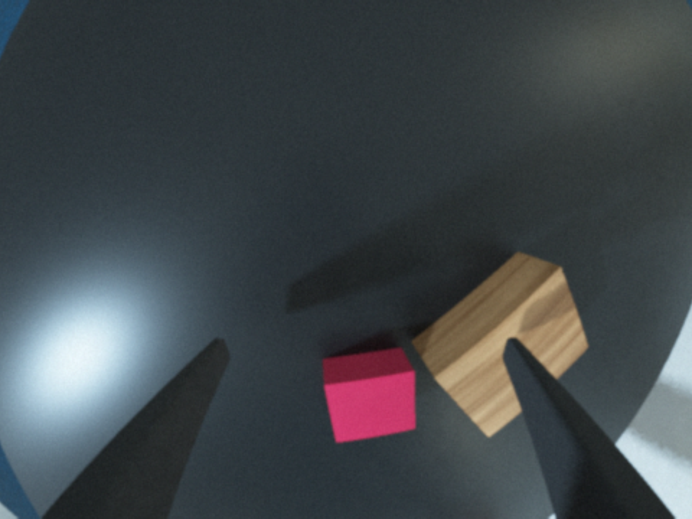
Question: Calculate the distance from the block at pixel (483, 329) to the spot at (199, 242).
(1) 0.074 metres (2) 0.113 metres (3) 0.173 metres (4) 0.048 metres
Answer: 2

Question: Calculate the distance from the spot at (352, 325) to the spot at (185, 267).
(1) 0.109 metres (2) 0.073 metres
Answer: 2

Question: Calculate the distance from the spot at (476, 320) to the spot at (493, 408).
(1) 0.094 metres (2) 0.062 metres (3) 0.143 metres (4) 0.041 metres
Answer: 4

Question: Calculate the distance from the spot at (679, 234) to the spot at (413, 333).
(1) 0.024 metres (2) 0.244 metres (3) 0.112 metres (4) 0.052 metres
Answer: 2

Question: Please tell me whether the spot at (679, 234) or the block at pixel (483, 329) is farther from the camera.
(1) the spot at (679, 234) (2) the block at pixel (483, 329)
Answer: 1

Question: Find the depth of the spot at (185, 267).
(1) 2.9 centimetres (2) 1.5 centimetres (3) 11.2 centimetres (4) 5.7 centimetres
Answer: 3

